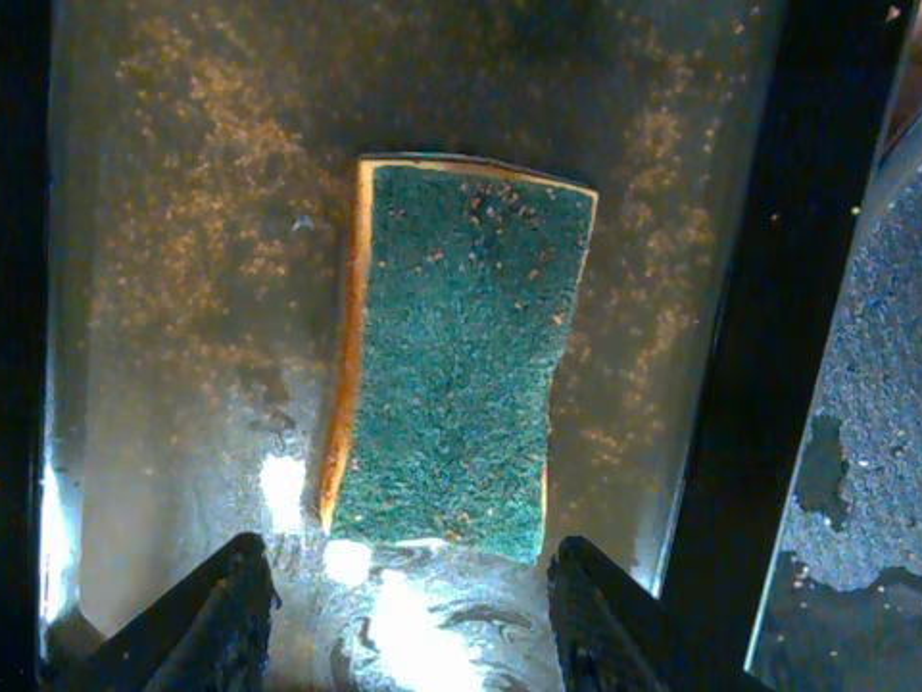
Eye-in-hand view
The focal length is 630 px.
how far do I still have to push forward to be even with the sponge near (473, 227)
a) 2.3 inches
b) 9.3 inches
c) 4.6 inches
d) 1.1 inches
a

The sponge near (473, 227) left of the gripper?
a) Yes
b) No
b

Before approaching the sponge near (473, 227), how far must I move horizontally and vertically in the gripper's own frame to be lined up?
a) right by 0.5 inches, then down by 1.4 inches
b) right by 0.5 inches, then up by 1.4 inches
b

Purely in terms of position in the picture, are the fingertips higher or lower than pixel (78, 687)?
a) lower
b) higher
b

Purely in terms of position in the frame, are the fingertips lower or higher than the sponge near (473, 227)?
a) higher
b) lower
b

